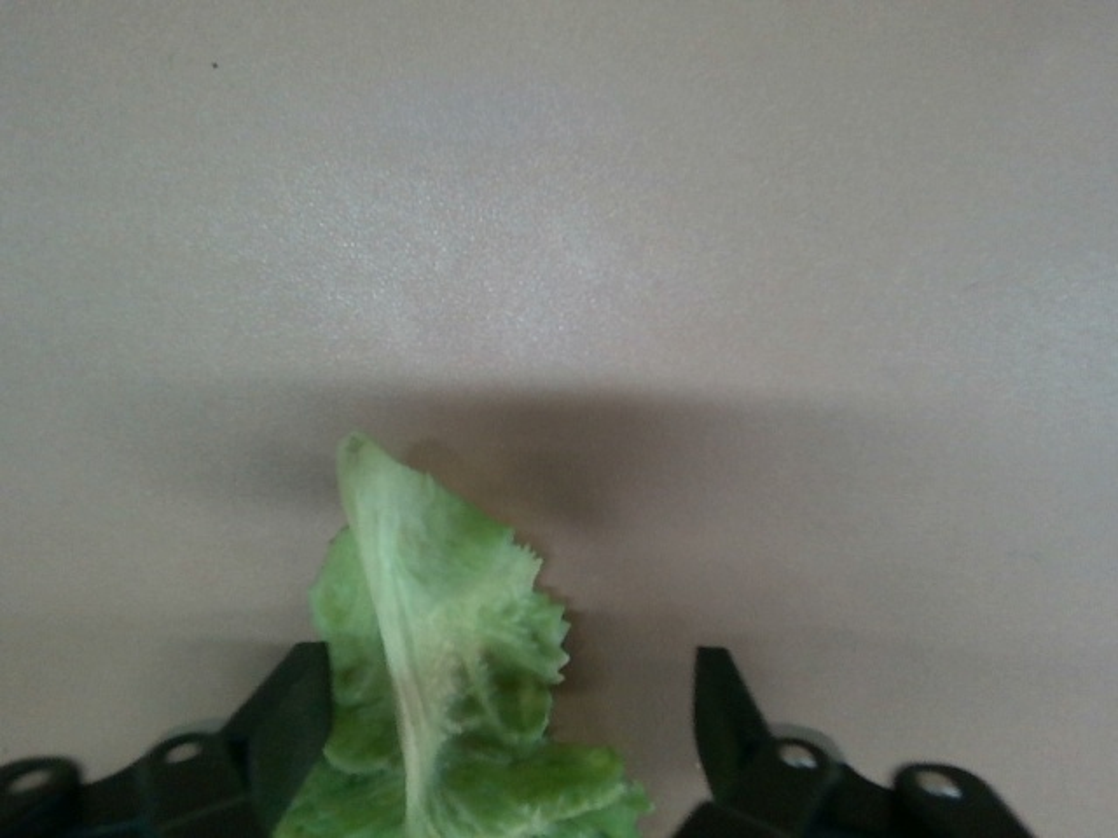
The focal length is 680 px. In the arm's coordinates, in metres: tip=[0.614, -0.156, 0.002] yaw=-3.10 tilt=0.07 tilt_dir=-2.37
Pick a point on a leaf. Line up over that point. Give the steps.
Leaf: pixel (444, 697)
Spot straight below the gripper: (518, 667)
Offset right in the image ≈ -0.016 m
Offset up in the image ≈ 0.001 m
Image right, in the arm's axes = (cos(yaw), sin(yaw)) = (cos(-3.10), sin(-3.10)) = (-0.999, -0.042)
Image up, in the arm's axes = (-sin(yaw), cos(yaw)) = (0.042, -0.999)
Move = offset right · image right + offset up · image up = -0.016 · (-0.999, -0.042) + 0.001 · (0.042, -0.999) = (0.016, 0.000) m
Target = tip + move = (0.614, -0.156) + (0.016, 0.000) = (0.630, -0.156) m
Length of the move = √(0.016² + 0.000²) = 0.016 m
Already lined up (within 0.02 m)? 0.016 < 0.02, so yes
